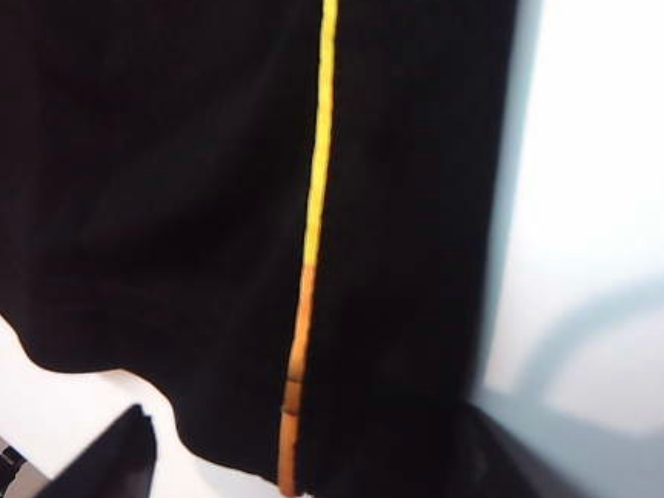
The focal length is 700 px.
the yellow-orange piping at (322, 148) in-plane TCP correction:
0.0 cm right, 2.8 cm up
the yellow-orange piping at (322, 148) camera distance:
10.6 cm
